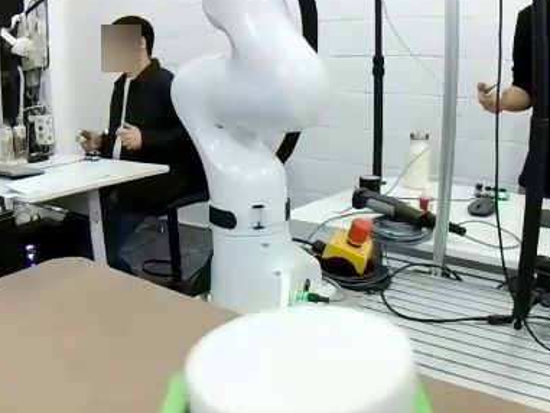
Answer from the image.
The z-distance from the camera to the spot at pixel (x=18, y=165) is 7.1 feet.
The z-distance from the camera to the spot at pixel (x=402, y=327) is 2.5 feet.
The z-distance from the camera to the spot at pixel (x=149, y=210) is 7.6 feet.
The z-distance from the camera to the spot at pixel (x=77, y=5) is 13.3 feet.
